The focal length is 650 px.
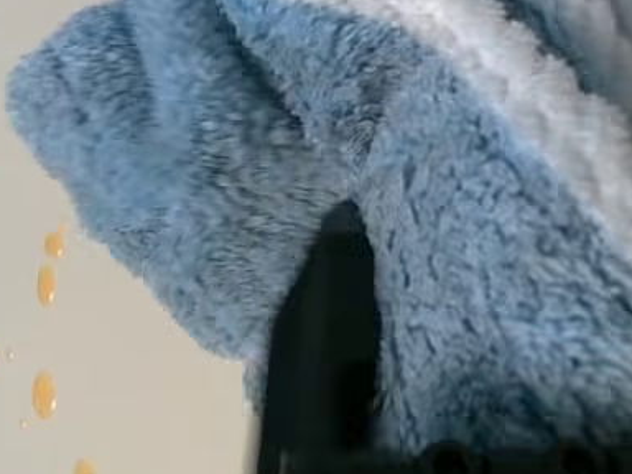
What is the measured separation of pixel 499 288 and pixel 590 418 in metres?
0.022

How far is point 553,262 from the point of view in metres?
0.094

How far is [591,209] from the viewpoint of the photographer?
0.092m

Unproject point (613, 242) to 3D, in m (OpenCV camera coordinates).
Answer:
(0.043, 0.001, 0.090)

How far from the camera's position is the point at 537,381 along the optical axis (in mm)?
94

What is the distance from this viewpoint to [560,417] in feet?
0.297

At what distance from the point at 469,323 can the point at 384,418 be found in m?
0.019

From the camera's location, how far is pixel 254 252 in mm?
134

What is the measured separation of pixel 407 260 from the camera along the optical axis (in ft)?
0.354

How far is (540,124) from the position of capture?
0.094 m

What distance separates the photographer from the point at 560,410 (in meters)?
0.091

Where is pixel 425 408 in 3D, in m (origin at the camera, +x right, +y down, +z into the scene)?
(0.016, 0.025, 0.097)

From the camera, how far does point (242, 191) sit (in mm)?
131

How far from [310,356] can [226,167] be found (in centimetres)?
4.7

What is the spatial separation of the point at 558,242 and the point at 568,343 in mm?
15

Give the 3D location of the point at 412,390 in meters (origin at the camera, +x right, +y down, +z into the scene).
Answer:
(0.015, 0.023, 0.099)
